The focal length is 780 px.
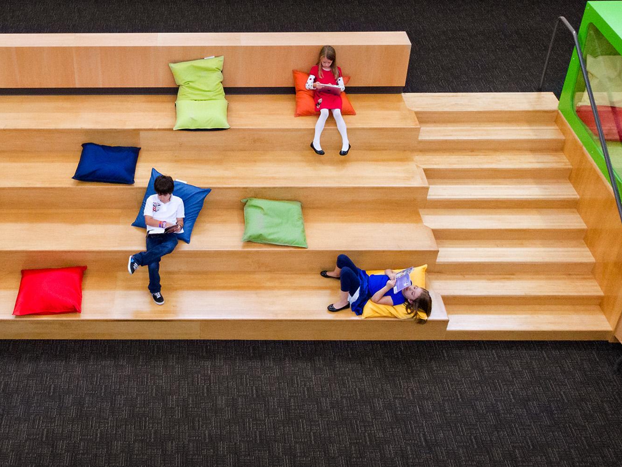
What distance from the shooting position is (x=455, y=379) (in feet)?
17.3

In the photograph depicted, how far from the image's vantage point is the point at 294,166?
600cm

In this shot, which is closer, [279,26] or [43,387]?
[43,387]

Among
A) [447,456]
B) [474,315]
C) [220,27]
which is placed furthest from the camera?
[220,27]

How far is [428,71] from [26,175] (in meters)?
3.64

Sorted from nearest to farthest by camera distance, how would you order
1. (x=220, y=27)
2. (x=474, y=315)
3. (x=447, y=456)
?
(x=447, y=456) < (x=474, y=315) < (x=220, y=27)

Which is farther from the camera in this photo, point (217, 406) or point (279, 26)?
point (279, 26)

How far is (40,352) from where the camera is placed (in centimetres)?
518

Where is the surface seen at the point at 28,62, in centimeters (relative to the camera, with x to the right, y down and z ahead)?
(-227, -138, 609)

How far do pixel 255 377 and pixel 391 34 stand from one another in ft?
10.3

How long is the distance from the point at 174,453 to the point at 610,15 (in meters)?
4.39

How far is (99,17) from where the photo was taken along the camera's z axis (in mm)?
7388

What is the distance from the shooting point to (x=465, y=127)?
21.4ft

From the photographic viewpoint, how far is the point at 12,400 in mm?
4841

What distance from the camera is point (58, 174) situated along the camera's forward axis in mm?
5754

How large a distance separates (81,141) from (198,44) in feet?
4.00

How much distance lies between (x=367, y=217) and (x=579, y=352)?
5.78 ft

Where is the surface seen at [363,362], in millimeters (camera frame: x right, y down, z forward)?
(352, 880, 5337)

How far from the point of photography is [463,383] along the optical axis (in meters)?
5.26

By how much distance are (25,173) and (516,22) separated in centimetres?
509

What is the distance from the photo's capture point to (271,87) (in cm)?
646

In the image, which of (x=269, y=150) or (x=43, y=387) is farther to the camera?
(x=269, y=150)

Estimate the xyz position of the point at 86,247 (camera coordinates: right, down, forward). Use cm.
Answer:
(-160, 10, 542)
